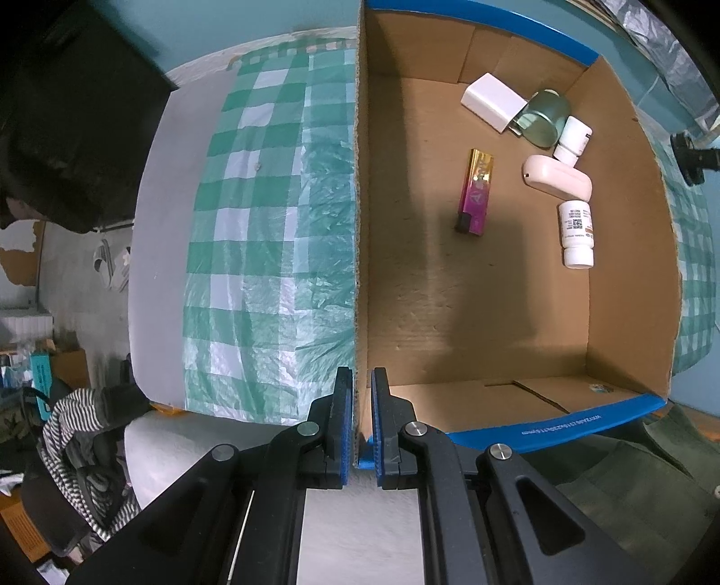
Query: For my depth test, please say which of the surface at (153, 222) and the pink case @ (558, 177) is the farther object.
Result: the surface at (153, 222)
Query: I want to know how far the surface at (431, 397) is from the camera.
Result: 7 in
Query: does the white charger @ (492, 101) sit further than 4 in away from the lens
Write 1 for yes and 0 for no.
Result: 1
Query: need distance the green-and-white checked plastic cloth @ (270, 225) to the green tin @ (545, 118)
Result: 10 in
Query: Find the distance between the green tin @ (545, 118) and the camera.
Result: 6 in
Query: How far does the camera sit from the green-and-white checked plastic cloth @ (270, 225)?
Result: 8 in
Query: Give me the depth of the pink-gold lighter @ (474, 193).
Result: 8 in
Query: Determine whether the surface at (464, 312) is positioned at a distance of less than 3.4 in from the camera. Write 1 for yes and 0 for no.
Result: 0
